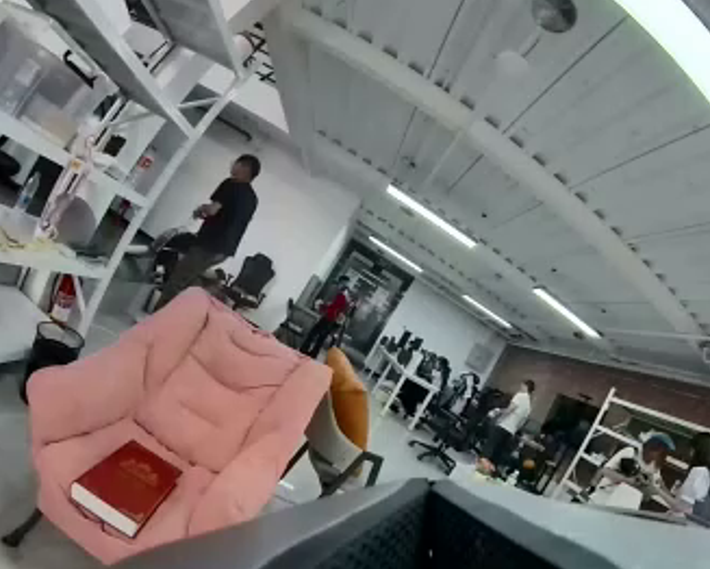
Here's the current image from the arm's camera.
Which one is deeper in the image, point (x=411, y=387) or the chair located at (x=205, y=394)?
point (x=411, y=387)
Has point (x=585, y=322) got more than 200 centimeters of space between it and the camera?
Yes.
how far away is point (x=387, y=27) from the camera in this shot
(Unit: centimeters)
214.4
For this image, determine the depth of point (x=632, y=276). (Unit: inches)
92.3
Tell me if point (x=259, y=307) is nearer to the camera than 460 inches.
Yes.
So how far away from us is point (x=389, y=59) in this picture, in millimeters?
2370
